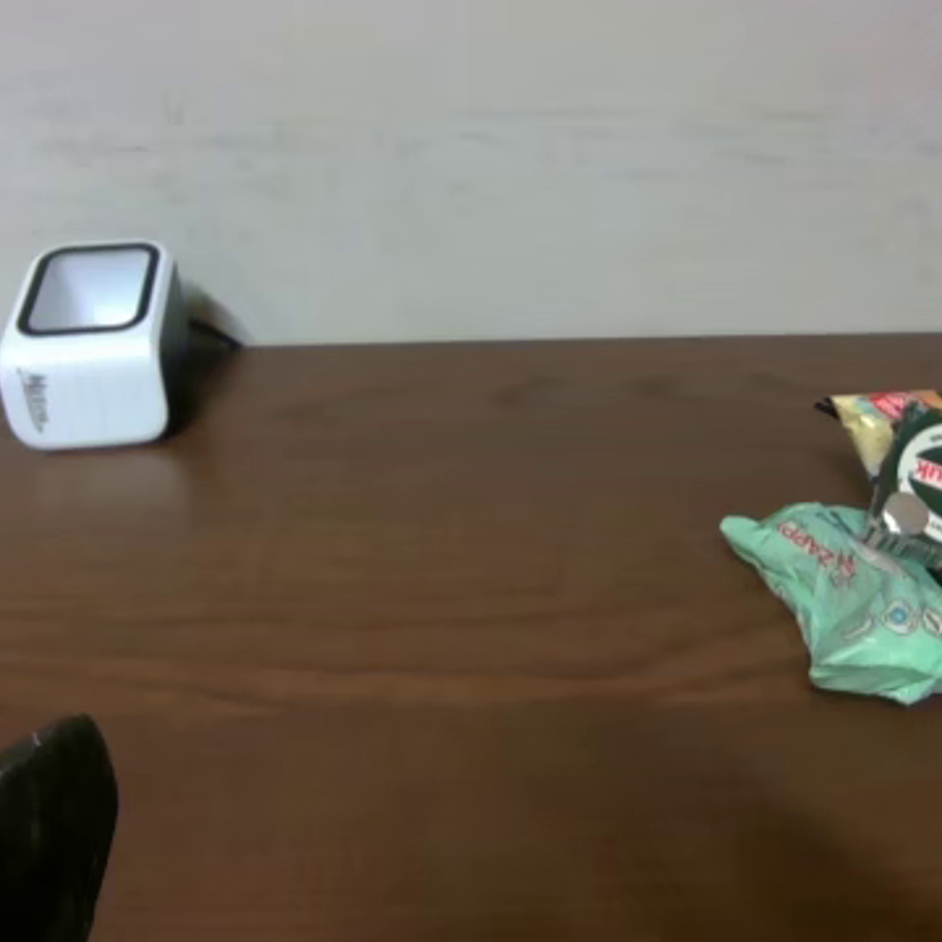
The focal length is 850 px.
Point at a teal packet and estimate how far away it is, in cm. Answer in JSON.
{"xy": [896, 645], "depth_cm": 30.7}
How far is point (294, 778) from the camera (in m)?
0.296
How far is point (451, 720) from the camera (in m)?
0.317
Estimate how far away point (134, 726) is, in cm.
31.7
